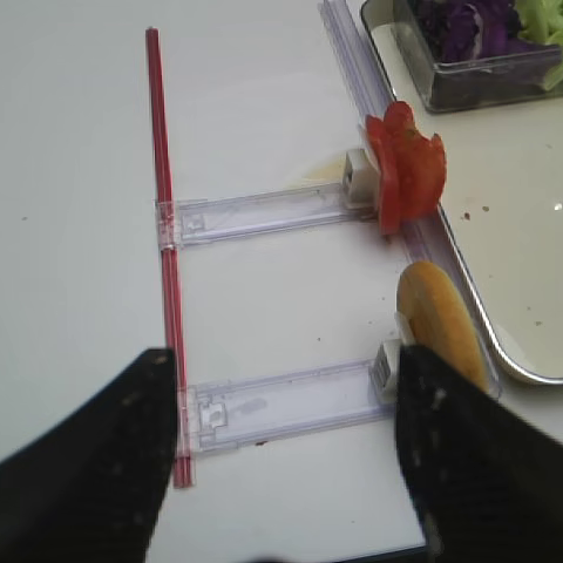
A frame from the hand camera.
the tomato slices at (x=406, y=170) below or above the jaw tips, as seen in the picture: above
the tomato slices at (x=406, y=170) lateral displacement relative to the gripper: right: 7.9 cm
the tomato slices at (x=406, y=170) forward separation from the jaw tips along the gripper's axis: 25.6 cm
